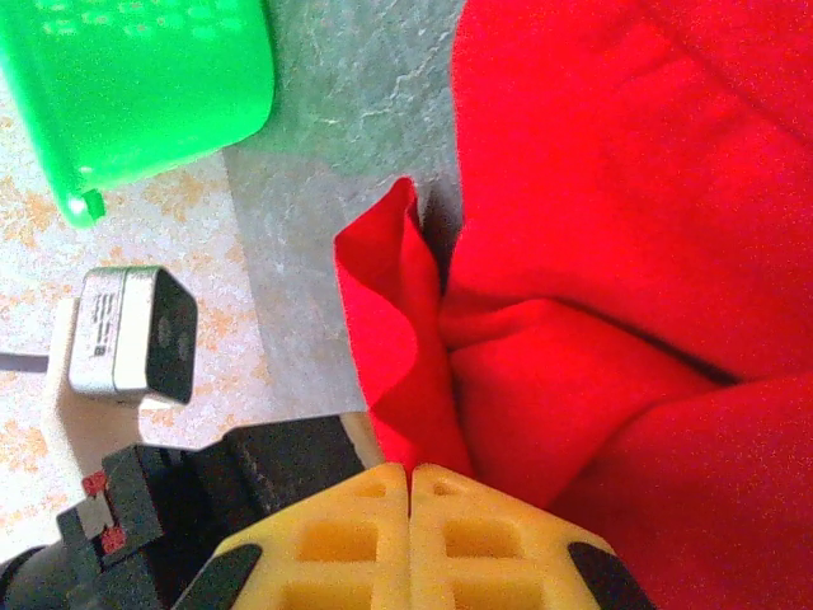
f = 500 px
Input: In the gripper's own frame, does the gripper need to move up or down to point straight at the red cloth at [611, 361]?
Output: up
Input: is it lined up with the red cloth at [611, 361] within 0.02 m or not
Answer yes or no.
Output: No.
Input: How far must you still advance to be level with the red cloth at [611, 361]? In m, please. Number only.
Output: 0.006
